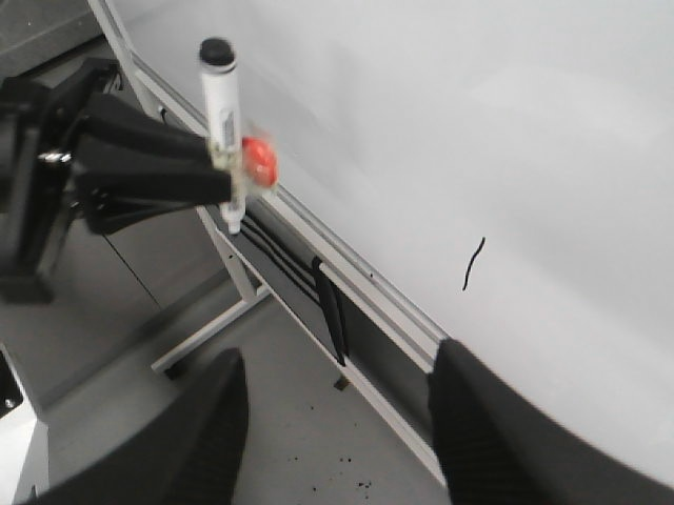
Could you estimate how far the surface at (x=166, y=334) is from the camera? Answer in a sentence.
The surface at (x=166, y=334) lies at roughly 1.421m from the camera.
Is the surface at (x=20, y=251) nearer the camera than the surface at (x=217, y=319), or is it the reverse? Answer in a sentence.
Looking at the surface at (x=20, y=251) and the surface at (x=217, y=319), the camera sits closer to the surface at (x=20, y=251).
In terms of depth, which comes first from the camera: the surface at (x=242, y=440) or the surface at (x=374, y=161)? Answer in a sentence.
Comparing the surface at (x=242, y=440) with the surface at (x=374, y=161), the nearer to the camera is the surface at (x=242, y=440).
So is the surface at (x=3, y=380) further from the camera than 0.9m, would you say? Yes or no?
no
